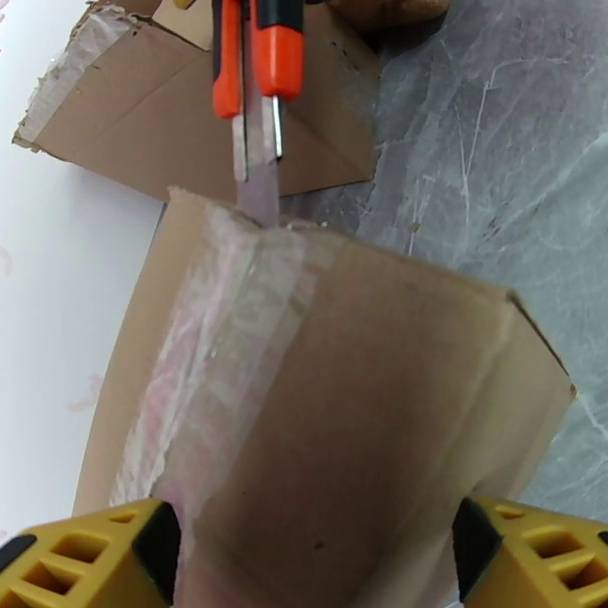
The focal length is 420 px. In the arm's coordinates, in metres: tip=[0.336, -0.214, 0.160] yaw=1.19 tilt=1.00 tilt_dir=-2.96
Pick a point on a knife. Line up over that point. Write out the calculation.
Knife: pixel (264, 59)
Where the gripper would land: (329, 519)
Offset right in the image ≈ 0.006 m, ignoring height (the point only appears left of the landing spot because of the viewpoint)
Offset up in the image ≈ 0.111 m
Image right, in the arm's axes = (cos(yaw), sin(yaw)) = (cos(1.19), sin(1.19)) = (0.372, 0.928)
Image up, in the arm's axes = (-sin(yaw), cos(yaw)) = (-0.928, 0.372)
Move = offset right * image right + offset up * image up = 0.006 * (0.372, 0.928) + 0.111 * (-0.928, 0.372) = (-0.101, 0.047) m
Goal = tip + move = (0.336, -0.214) + (-0.101, 0.047) = (0.235, -0.167) m
Length of the move = sqrt((-0.101)^2 + 0.047^2) = 0.111 m
Lined up before the move (within 0.02 m)? 0.111 >= 0.02, so no
